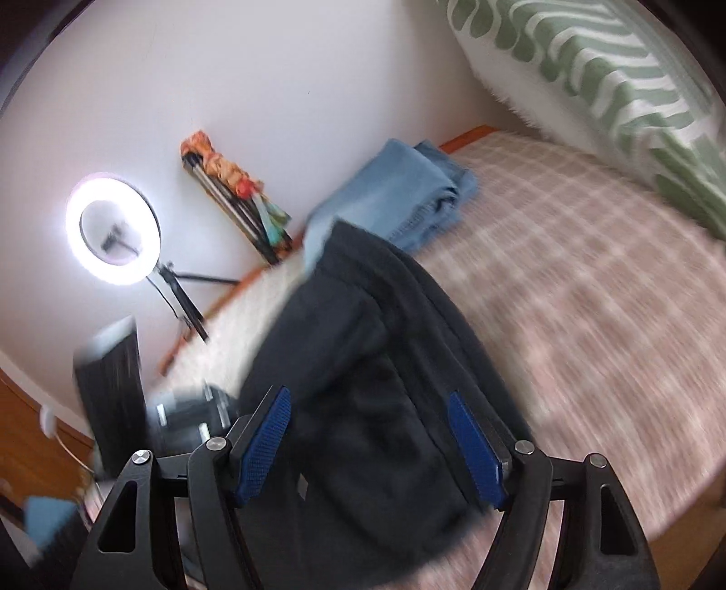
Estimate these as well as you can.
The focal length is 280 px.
<question>Which is further off, the spot at x=476, y=318 or the spot at x=380, y=211?</question>
<answer>The spot at x=380, y=211.</answer>
<question>Which is further off, the spot at x=189, y=204 or the spot at x=548, y=236?</question>
<answer>The spot at x=189, y=204.</answer>
<question>Which is further off, the spot at x=481, y=316 or the spot at x=534, y=420?</question>
<answer>The spot at x=481, y=316.</answer>
<question>Along the viewing direction, how far away is the spot at x=542, y=226 (inches)?</question>
<answer>Approx. 9.1 in.</answer>
<question>what is distance between the spot at x=542, y=226 and the spot at x=548, y=236
Measure in inches.</question>
<answer>Approx. 0.6 in.</answer>
<question>So how far is the spot at x=380, y=211 from the spot at x=534, y=420 (inches)?</question>
<answer>Approx. 12.0 in.</answer>
